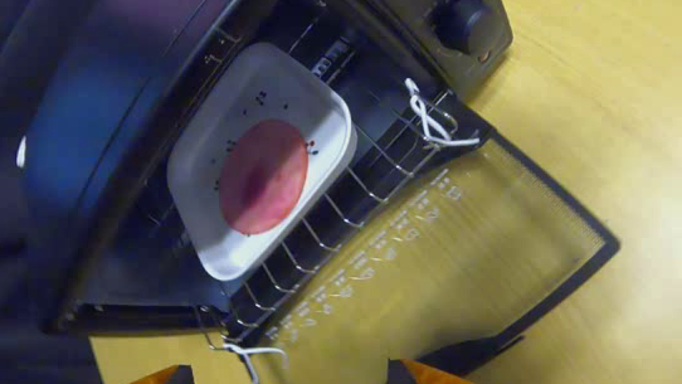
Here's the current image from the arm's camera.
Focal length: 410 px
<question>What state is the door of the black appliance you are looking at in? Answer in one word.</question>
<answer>Open</answer>
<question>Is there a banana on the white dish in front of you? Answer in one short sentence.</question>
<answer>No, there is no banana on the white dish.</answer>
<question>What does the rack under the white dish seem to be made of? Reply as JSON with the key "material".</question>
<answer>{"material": "metal"}</answer>
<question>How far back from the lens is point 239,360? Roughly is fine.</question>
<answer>The scene depth at point 239,360 is 326 mm.</answer>
